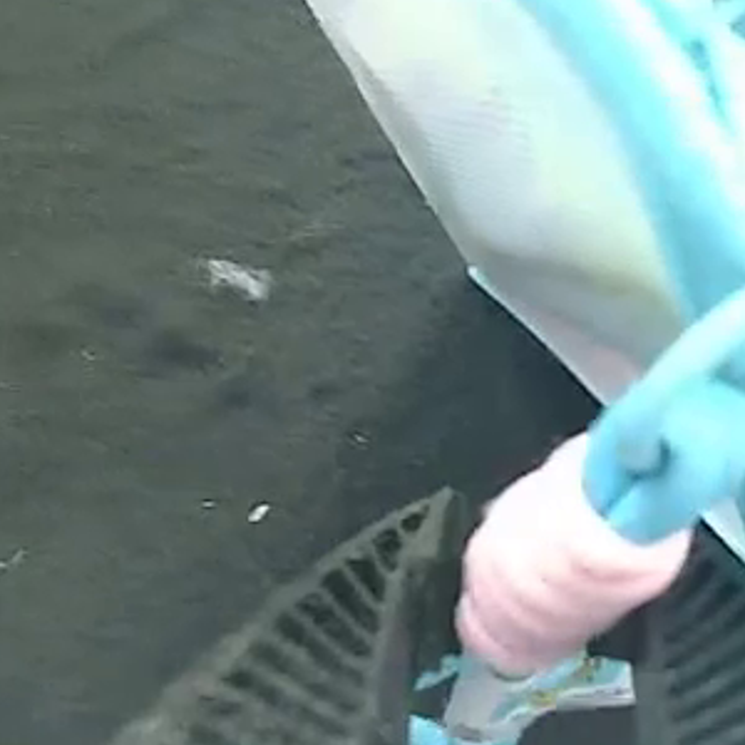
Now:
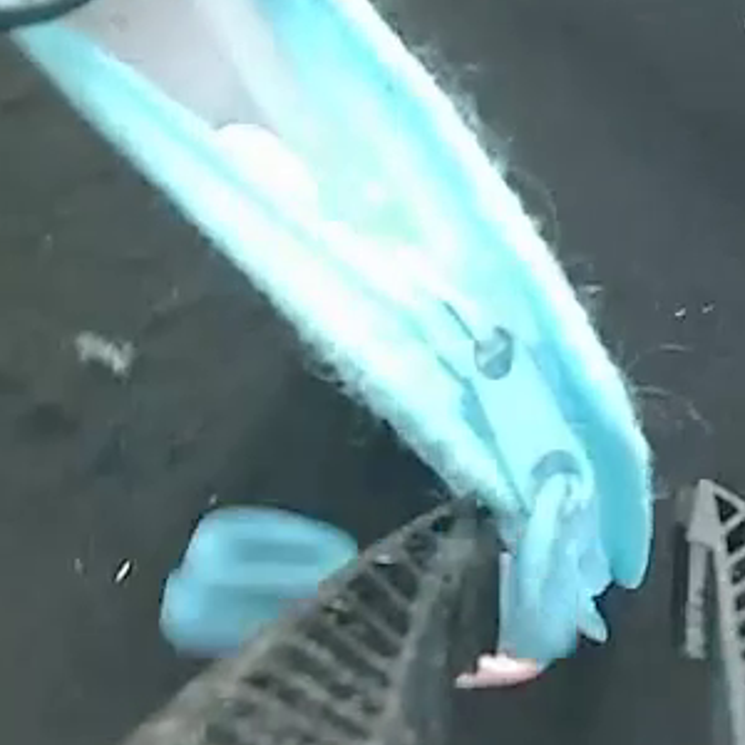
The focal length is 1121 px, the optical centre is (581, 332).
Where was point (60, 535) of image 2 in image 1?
[189, 472]
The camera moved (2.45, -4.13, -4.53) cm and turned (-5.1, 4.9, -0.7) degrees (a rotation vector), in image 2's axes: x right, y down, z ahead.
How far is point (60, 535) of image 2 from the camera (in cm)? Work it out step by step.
In image 1: (189, 472)
Lens distortion: small
Without the rotation = (189, 472) rotated by (5.1, -4.9, 0.7) degrees = (80, 369)
Disparity in y = 369 - 535 = -166 px
Pixels from centre = 369 - 332 = 37 px
Depth = (focal length × move down - pixels from centre × move ahead) / disparity = (1121 × (-4.13) - 37 × (-4.53)) / (-166) = (-4629.73 - (-167.61)) / (-166) = -4462.12 / (-166) = 26.9 cm
